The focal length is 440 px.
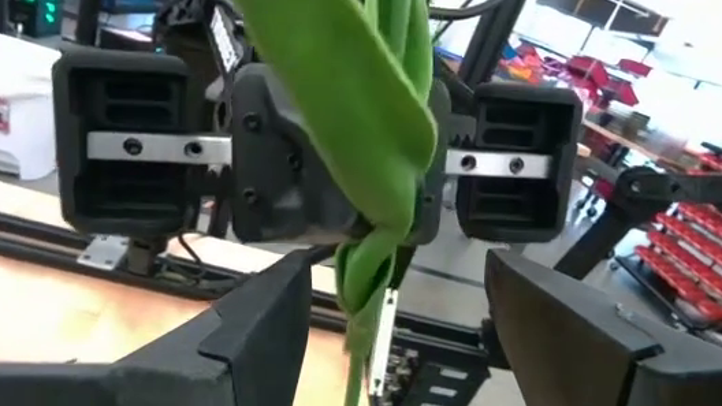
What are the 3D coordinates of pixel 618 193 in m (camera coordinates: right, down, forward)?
(0.343, -0.013, 0.589)

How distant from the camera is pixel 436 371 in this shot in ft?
2.509

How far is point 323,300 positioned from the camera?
76.2cm

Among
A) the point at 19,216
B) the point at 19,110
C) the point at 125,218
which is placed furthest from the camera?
the point at 19,110

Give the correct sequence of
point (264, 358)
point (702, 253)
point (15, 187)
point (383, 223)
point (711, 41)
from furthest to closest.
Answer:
point (711, 41)
point (702, 253)
point (15, 187)
point (383, 223)
point (264, 358)

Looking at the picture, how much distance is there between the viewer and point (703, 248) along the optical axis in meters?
3.533

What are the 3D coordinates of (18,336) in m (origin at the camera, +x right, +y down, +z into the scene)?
(-0.409, 0.160, 0.519)

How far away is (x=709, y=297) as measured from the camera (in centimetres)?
328.9

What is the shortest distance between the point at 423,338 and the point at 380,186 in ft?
2.352

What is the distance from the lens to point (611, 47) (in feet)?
15.090

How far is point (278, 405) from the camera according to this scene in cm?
8.2

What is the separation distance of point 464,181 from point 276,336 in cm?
13.2

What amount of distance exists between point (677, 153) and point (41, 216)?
14.957 ft

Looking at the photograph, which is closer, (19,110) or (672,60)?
(19,110)

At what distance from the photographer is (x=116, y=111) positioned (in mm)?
154

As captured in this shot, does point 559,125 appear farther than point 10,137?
No

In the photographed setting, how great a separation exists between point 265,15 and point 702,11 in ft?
18.603

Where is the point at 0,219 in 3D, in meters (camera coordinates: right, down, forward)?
(-0.543, 0.025, 0.655)

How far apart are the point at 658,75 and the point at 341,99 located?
5.379m

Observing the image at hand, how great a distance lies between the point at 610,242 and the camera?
612 mm

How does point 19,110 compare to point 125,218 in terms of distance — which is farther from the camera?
point 19,110

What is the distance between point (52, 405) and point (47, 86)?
8.505ft

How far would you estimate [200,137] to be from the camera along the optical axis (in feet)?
0.514
